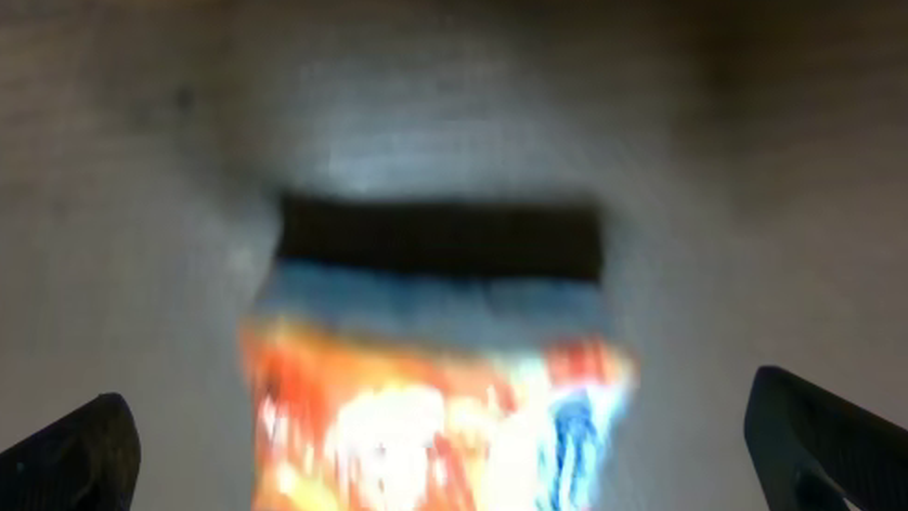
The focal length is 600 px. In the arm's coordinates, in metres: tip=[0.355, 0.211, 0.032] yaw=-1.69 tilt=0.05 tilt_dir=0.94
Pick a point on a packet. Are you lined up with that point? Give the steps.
Packet: at (433, 430)
Spot straight below the gripper: (430, 379)
Gap right in the image ≈ 0.000 m
Gap up in the image ≈ -0.010 m
Image right, in the arm's axes = (cos(yaw), sin(yaw)) = (cos(-1.69), sin(-1.69)) = (-0.119, -0.993)
Image up, in the arm's axes = (-sin(yaw), cos(yaw)) = (0.993, -0.119)
Move = gap right * image right + gap up * image up = 0.000 * (-0.119, -0.993) + (-0.010) * (0.993, -0.119) = (-0.010, 0.001) m
Goal = tip + move = (0.355, 0.211) + (-0.010, 0.001) = (0.345, 0.212) m
Distance to move = sqrt((-0.010)^2 + 0.001^2) = 0.010 m
Lined up (within 0.02 m)? 0.010 < 0.02, so yes
